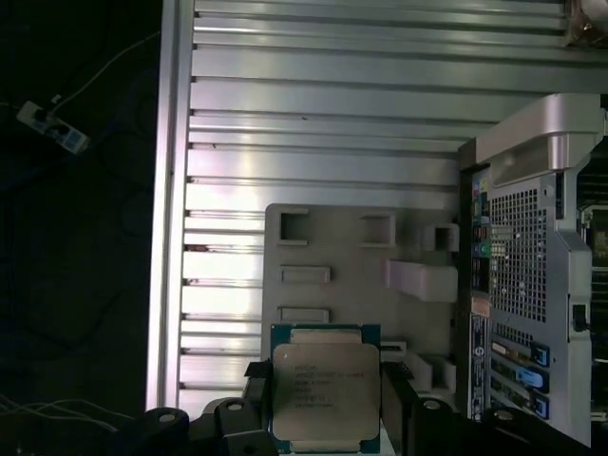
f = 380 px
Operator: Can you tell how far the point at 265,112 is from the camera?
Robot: 44.3 cm
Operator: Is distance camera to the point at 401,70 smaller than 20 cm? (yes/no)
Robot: no
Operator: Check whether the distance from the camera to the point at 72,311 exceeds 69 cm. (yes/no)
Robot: yes
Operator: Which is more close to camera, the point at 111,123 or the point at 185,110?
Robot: the point at 185,110
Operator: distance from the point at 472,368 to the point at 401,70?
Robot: 35.5 cm
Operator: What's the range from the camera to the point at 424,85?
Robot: 44.8 cm
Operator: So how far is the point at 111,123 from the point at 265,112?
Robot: 102.0 cm
